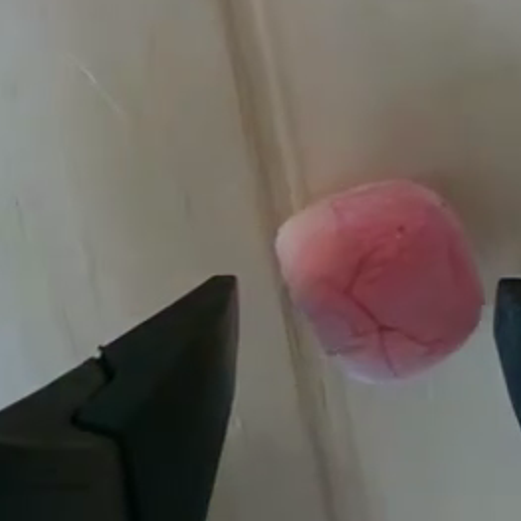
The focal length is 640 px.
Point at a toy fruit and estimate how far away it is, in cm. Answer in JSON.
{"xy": [379, 280], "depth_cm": 9.2}
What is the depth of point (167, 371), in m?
0.071
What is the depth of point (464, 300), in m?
0.095
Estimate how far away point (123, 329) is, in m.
0.145
